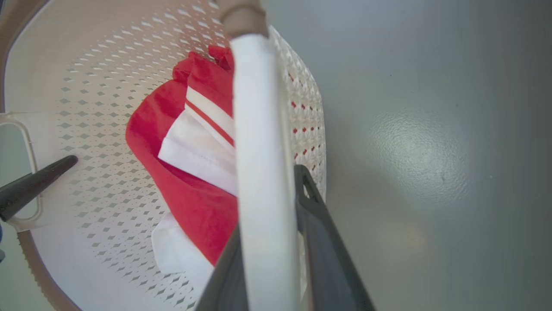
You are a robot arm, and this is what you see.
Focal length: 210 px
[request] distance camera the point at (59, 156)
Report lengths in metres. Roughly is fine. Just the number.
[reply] 0.20
